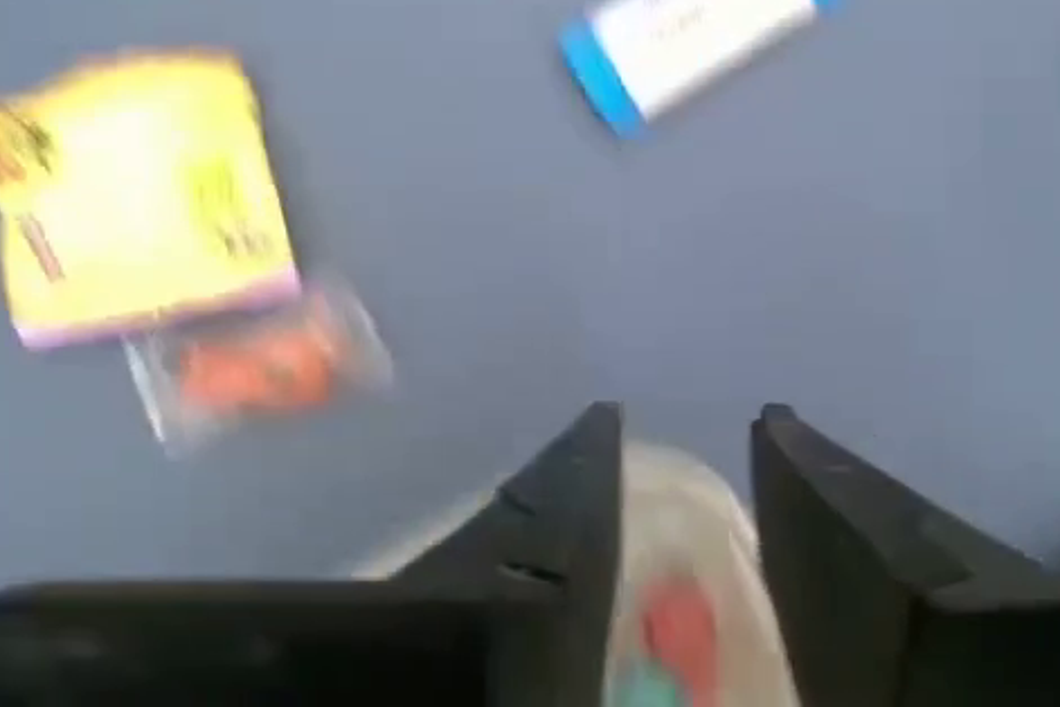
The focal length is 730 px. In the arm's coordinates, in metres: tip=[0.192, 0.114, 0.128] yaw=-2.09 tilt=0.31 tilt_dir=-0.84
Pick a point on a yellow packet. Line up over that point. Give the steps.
Yellow packet: at (122, 151)
Going straight down, the gripper lands at: (617, 334)
Error right in the image ≈ -0.148 m
Error up in the image ≈ 0.057 m
Image right, in the arm's axes = (cos(yaw), sin(yaw)) = (cos(-2.09), sin(-2.09)) = (-0.496, -0.868)
Image up, in the arm's axes = (-sin(yaw), cos(yaw)) = (0.868, -0.496)
Move = error right × image right + error up × image up = -0.148 × (-0.496, -0.868) + 0.057 × (0.868, -0.496) = (0.123, 0.100) m
Goal = tip + move = (0.192, 0.114) + (0.123, 0.100) = (0.315, 0.214) m
Distance to move = √(0.123² + 0.100²) = 0.159 m
Lined up before the move (within 0.02 m)? 0.159 ≥ 0.02, so no
